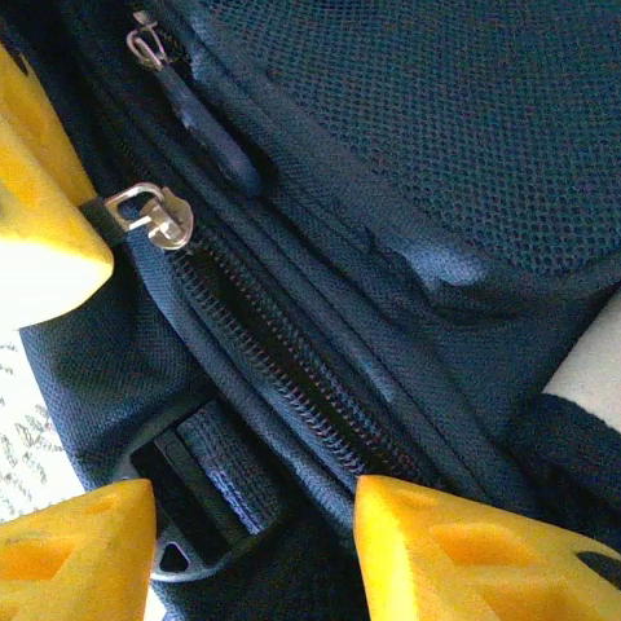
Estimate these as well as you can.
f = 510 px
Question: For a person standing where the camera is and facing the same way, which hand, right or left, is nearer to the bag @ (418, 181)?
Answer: right

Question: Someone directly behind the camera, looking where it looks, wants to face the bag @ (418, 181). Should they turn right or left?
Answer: right

